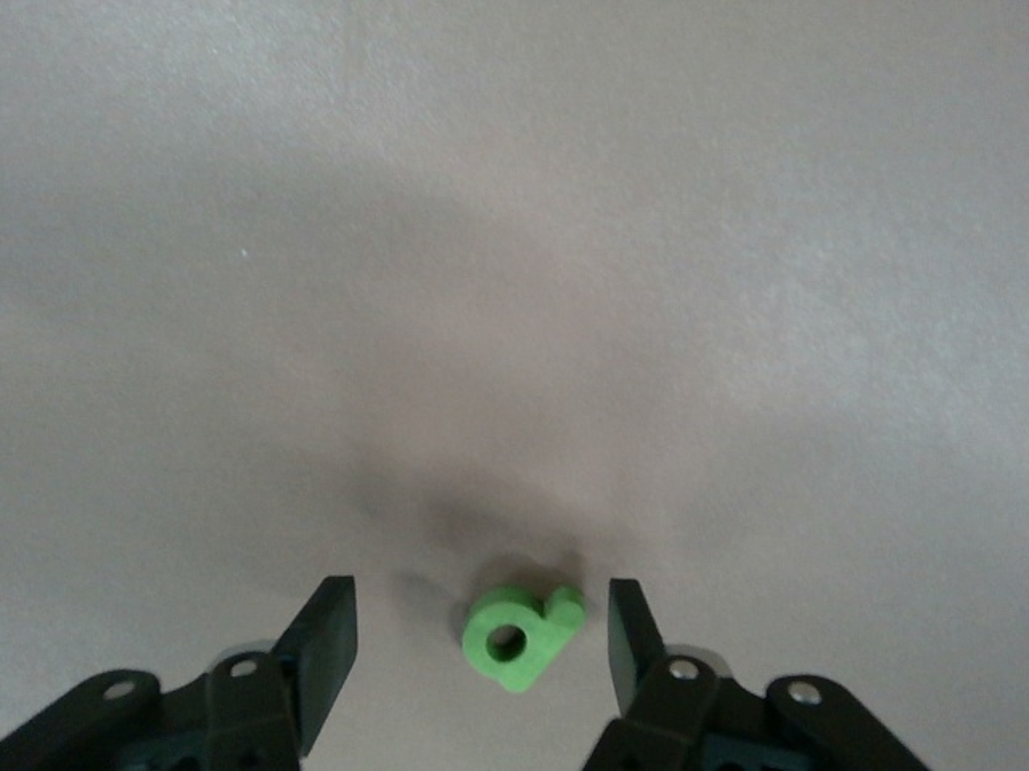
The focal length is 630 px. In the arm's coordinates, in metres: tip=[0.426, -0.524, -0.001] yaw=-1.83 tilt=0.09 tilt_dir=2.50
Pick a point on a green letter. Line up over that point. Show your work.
Green letter: at (521, 635)
Spot straight below the gripper: (480, 627)
Error right in the picture ≈ 0.010 m
Error up in the picture ≈ -0.003 m
Picture right, in the arm's axes = (cos(yaw), sin(yaw)) = (cos(-1.83), sin(-1.83)) = (-0.256, -0.967)
Picture up, in the arm's axes = (-sin(yaw), cos(yaw)) = (0.967, -0.256)
Move = error right · picture right + error up · picture up = 0.010 · (-0.256, -0.967) + (-0.003) · (0.967, -0.256) = (-0.005, -0.009) m
New position = tip + move = (0.426, -0.524) + (-0.005, -0.009) = (0.421, -0.533) m
Length of the move = √((-0.005)² + (-0.009)²) = 0.010 m
Lined up to begin with (within 0.02 m)? 0.010 < 0.02, so yes
